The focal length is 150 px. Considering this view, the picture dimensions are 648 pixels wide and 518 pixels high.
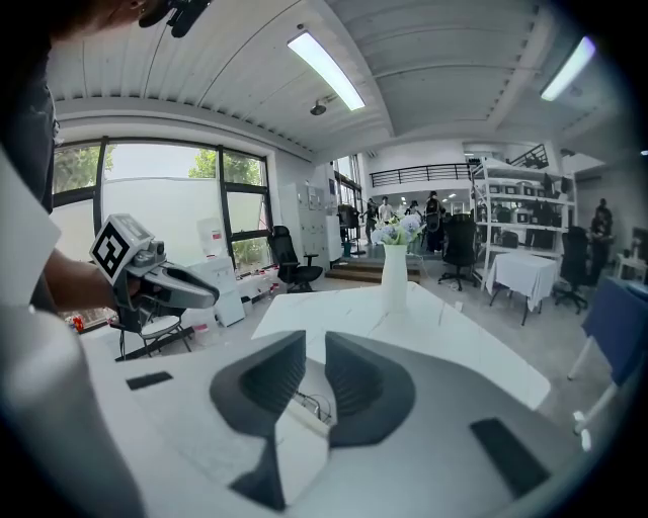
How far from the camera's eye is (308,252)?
2.753 meters

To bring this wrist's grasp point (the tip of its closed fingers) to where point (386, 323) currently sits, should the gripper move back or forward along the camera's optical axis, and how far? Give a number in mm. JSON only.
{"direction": "forward", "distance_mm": 327}

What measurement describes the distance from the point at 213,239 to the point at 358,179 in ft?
14.474

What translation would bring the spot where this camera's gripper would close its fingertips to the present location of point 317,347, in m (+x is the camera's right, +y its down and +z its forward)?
(0.010, 0.190, 0.270)

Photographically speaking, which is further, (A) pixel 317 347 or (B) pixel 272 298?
(B) pixel 272 298

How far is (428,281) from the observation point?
227.0cm

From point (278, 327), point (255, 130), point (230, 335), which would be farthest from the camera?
point (255, 130)

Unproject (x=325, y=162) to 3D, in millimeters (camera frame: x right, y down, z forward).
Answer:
(219, -2240, 3215)

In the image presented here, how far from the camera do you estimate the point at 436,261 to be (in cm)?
271.4

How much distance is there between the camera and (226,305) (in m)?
1.667

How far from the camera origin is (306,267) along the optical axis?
2.289 meters

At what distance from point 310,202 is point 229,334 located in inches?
96.68

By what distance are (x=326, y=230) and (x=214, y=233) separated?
87.18 inches

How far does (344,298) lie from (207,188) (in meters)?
2.482

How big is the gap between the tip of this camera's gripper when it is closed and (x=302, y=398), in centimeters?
24.2

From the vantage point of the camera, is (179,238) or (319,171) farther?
(319,171)

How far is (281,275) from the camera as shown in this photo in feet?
6.867

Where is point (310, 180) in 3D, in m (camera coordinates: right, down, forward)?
(-0.139, -1.840, 3.383)

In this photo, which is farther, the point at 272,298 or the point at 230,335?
the point at 272,298

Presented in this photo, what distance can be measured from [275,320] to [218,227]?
5.285ft

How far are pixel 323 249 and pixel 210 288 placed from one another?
117.37 inches

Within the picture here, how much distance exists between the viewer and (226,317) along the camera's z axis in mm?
1666

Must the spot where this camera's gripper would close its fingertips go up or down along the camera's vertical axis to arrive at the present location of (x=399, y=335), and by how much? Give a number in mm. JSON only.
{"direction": "down", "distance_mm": 166}

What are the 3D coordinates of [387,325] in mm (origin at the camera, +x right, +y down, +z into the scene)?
(220, 209, 423)

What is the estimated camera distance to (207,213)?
76.11 inches

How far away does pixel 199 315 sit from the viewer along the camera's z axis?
133.9 centimetres

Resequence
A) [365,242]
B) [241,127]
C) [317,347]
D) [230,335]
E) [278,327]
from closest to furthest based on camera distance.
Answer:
[317,347] < [278,327] < [230,335] < [241,127] < [365,242]
